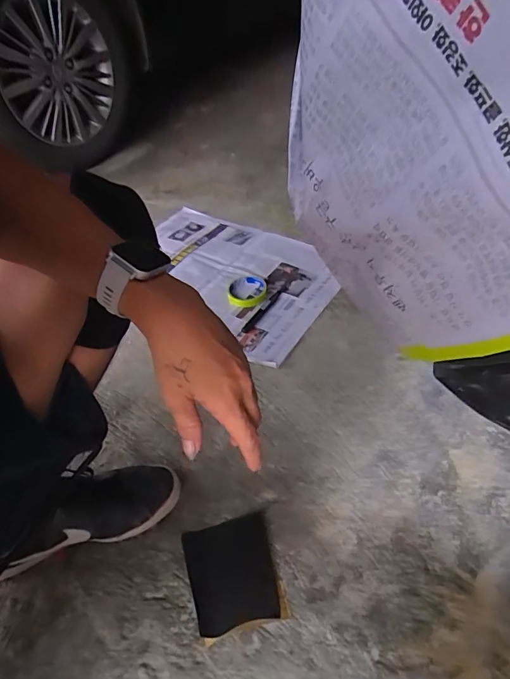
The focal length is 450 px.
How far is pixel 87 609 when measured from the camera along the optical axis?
1.894 ft

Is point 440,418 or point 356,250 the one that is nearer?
point 356,250

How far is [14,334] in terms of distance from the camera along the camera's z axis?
440 mm

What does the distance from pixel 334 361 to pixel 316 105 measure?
64.7 cm

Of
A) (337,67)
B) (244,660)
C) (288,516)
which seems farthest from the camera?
(288,516)

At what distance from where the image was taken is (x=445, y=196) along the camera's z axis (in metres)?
0.181

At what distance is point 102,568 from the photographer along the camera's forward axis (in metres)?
0.613

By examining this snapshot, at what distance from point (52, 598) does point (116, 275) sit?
47.8 cm

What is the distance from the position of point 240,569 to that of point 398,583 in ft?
0.664

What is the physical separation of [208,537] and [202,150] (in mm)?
1234

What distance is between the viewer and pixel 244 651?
1.745 ft

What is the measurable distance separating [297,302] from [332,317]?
3.31 inches

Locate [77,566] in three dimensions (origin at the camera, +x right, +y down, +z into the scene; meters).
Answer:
(-0.243, 0.311, 0.617)

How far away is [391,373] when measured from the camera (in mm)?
808

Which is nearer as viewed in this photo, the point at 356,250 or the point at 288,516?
the point at 356,250

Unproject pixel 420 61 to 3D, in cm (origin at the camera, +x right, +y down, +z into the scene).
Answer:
(6.3, -10.7, 17.3)

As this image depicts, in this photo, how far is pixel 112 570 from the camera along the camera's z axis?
610mm

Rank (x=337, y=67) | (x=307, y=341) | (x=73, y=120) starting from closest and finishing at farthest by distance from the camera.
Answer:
1. (x=337, y=67)
2. (x=307, y=341)
3. (x=73, y=120)

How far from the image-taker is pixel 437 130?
17.8 cm

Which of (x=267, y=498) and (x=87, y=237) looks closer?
(x=87, y=237)

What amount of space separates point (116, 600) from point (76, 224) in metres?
0.480

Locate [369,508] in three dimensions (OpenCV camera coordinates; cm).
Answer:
(16.3, 24.1, 64.3)

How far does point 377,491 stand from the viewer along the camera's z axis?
2.160 feet
